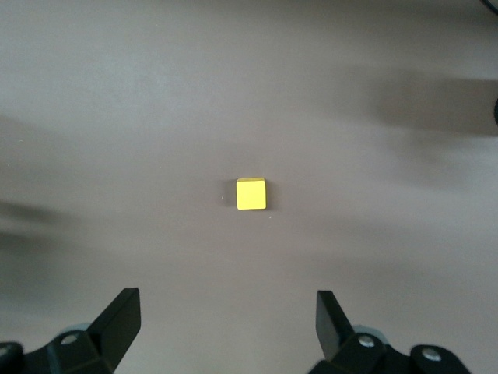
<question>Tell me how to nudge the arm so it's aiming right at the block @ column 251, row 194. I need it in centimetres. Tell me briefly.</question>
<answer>About 1.6 cm to the right and 0.7 cm up.</answer>
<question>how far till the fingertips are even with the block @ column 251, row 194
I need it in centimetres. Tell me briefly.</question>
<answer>Approximately 36.2 cm.</answer>
